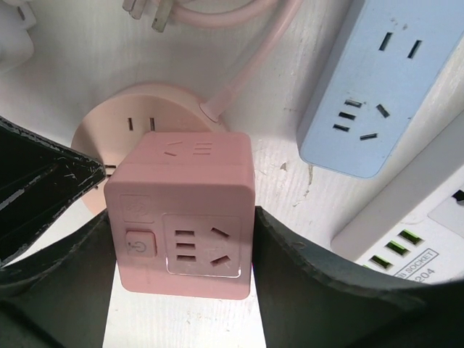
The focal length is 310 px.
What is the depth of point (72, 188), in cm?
16.5
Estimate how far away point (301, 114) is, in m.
0.181
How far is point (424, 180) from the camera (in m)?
0.165
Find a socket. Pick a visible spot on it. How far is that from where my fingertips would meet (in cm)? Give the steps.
Where the fingertips would meet: at (184, 214), depth ≈ 14.9 cm
Socket: at (399, 35), depth ≈ 13.4 cm
Ahead = object depth − fingertip depth = 13.4 − 14.9 = -1.5 cm
Right of the fingertips ≈ 9.3 cm
Down from the fingertips ≈ -7.9 cm
Straight-line distance = √(ahead² + right² + down²) = √((-1.5)² + 9.3² + (-7.9)²) = 12.3 cm
